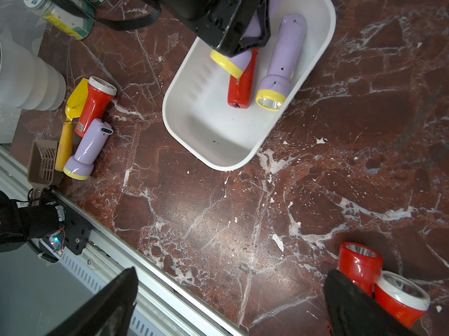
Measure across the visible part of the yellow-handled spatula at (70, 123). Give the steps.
Real size: about 19.7 cm
Endpoints: (58, 170), (82, 79)
Size in pixels = sqrt((82 - 58)^2 + (170 - 79)^2) = 94 px
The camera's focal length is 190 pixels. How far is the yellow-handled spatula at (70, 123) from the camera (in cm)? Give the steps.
Depth = focal length * real size / size in pixels = 190 * 19.7 / 94 = 39.8 cm
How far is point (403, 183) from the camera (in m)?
0.25
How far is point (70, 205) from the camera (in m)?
0.43
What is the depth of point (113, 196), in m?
0.40
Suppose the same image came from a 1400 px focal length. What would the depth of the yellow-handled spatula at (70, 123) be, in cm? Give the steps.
Depth = focal length * real size / size in pixels = 1400 * 19.7 / 94 = 293.4 cm
